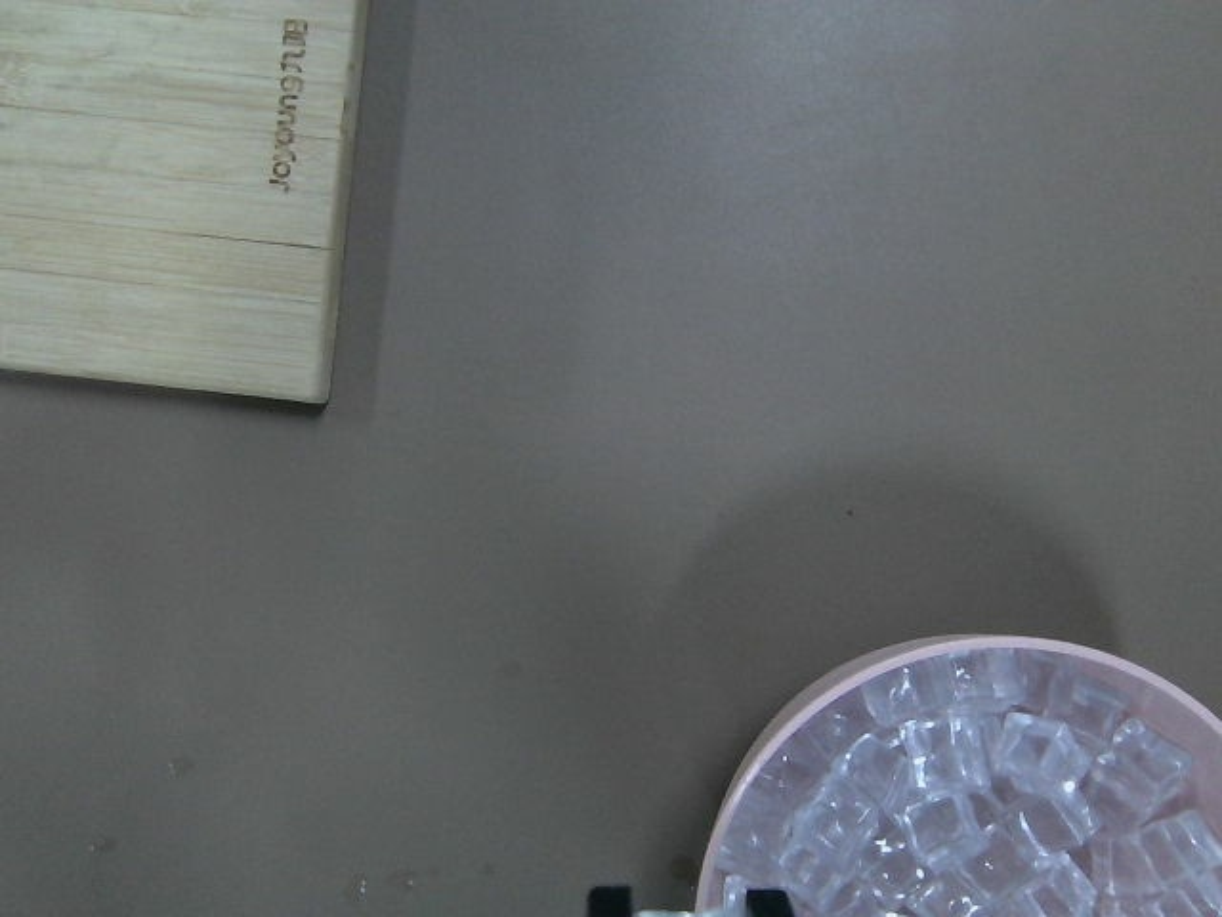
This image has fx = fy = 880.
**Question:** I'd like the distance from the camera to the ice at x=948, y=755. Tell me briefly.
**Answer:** From the lens, the ice at x=948, y=755 is about 12.3 inches away.

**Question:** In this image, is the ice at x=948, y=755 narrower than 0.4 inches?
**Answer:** no

